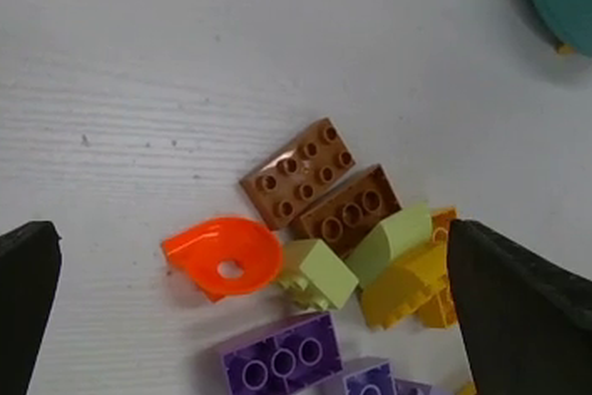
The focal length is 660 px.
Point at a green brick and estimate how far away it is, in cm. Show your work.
Position in the image: (315, 278)
Edges: (284, 245), (340, 305)
Size in pixels = sqrt((340 - 284)^2 + (305 - 245)^2) = 82 px
Actual size: about 4.1 cm
Depth = focal length * actual size / size in pixels = 660 * 4.1 / 82 = 33.0 cm
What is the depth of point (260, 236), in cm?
32.4
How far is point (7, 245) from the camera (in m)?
0.12
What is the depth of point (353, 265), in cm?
35.3
